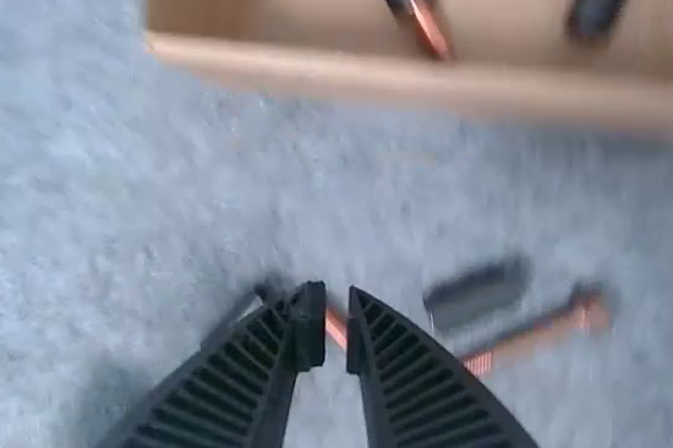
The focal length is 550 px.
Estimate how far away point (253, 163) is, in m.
0.23
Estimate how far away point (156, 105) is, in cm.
23.4
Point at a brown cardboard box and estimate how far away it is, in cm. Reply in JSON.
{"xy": [266, 3], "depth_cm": 22.5}
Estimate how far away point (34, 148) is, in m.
0.24
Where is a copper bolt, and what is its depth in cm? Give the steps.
Location: (586, 313)
Endpoints: (467, 356), (606, 304)
Size in pixels = √((606 - 467)² + (356 - 304)²) = 148 px
True size ≈ 5.6 cm
Distance from the camera = focal length × true size / size in pixels = 550 × 5.6 / 148 = 20.8 cm
